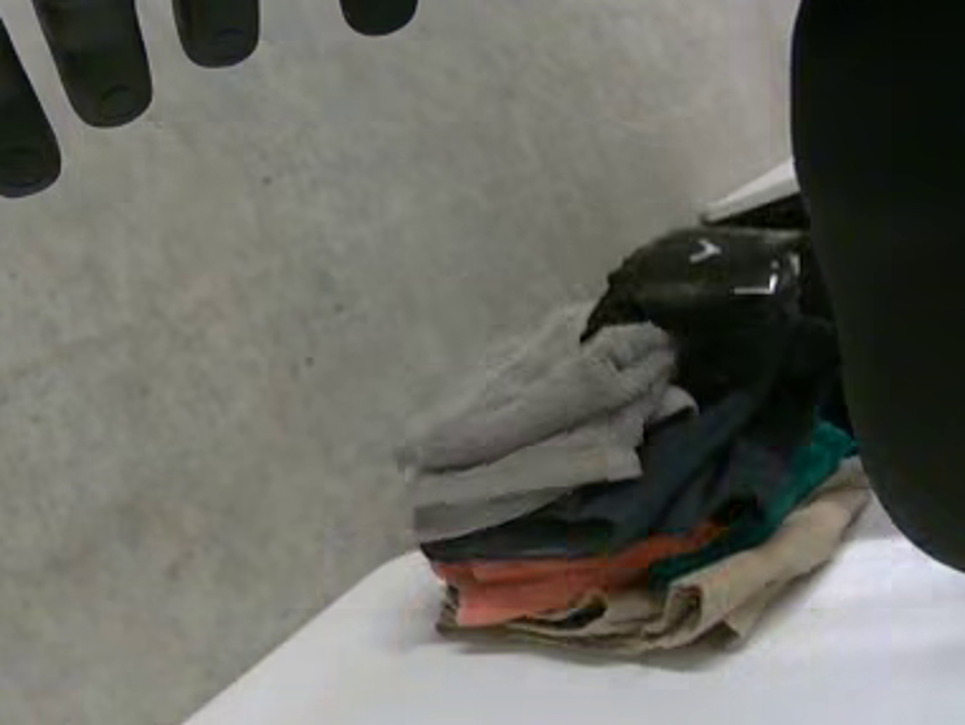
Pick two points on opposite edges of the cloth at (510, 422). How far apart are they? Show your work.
Physical size ~ 17.9 cm
Edges: (398, 461), (671, 368)
Size in pixels = sqrt((671 - 398)**2 + (461 - 368)**2) = 288 px
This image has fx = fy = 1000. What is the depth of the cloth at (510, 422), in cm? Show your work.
Depth = focal length * physical size / size in pixels = 1000 * 17.9 / 288 = 62.2 cm
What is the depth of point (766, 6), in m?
2.19
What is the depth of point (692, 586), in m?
0.52
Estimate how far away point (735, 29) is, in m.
2.01
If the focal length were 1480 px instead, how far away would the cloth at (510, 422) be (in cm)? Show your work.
Depth = focal length * physical size / size in pixels = 1480 * 17.9 / 288 = 92.0 cm
